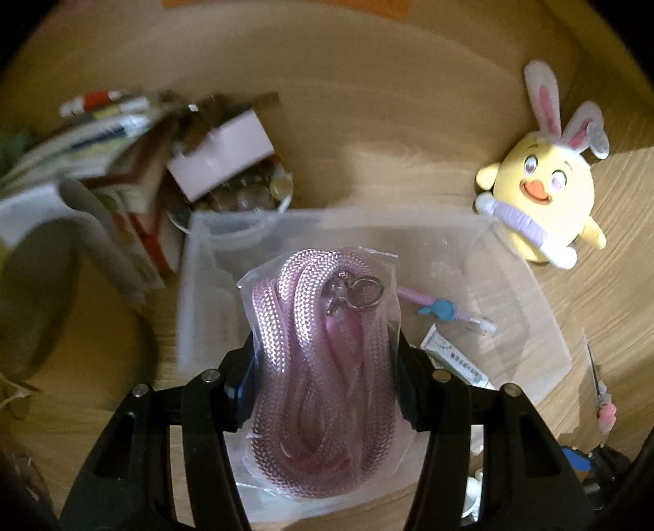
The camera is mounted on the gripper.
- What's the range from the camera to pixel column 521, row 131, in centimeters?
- About 25.5 centimeters.
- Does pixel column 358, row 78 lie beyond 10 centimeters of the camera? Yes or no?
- Yes.
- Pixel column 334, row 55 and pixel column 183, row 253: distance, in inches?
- My estimate is 8.9 inches.
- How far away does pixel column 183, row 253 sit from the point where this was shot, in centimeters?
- 20.5 centimeters.
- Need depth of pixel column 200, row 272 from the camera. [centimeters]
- About 13.0 centimeters from the camera.
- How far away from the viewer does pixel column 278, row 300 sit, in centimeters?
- That's 10.1 centimeters.
